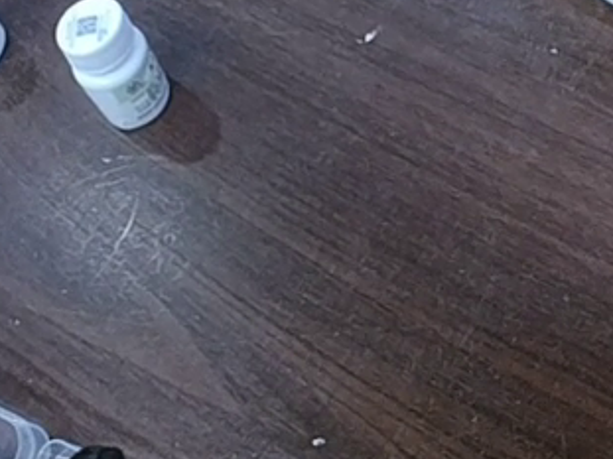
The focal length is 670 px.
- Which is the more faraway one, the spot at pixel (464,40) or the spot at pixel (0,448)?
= spot at pixel (464,40)
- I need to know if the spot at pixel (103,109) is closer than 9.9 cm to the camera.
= nope
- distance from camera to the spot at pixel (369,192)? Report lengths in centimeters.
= 23
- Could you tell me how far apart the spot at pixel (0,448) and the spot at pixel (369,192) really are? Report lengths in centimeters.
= 16
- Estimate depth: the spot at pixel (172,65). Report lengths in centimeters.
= 26
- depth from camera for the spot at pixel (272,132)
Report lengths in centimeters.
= 24
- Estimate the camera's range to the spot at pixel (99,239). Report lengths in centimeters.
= 24
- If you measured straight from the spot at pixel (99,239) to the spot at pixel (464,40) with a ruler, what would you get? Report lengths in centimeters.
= 16
